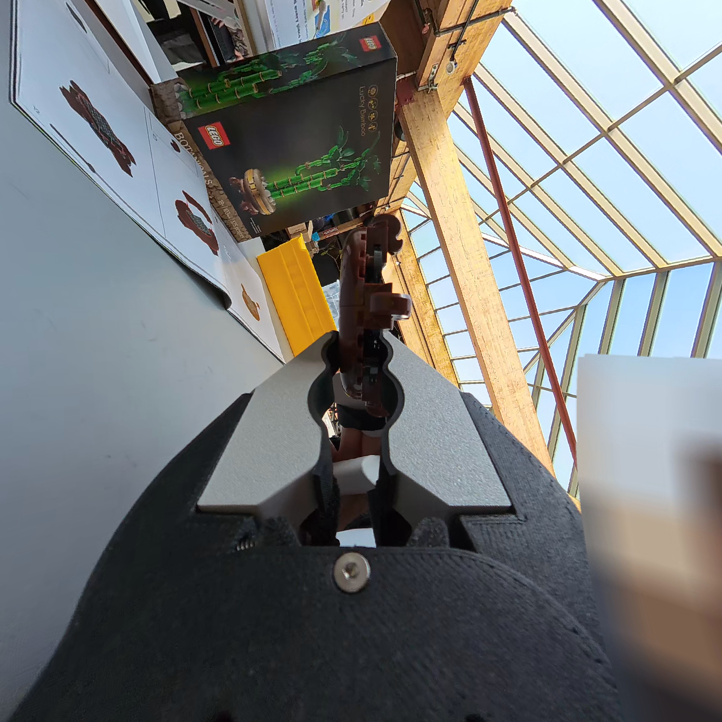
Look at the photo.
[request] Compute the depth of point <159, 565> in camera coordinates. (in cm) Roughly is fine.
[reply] 5 centimeters.
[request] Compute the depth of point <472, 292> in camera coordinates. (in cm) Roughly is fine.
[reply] 470 centimeters.
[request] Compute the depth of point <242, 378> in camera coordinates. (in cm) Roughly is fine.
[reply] 29 centimeters.
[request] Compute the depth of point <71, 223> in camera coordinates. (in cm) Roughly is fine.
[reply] 14 centimeters.
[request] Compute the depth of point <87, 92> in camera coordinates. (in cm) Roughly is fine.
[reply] 20 centimeters.
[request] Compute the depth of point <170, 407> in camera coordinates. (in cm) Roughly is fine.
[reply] 16 centimeters.
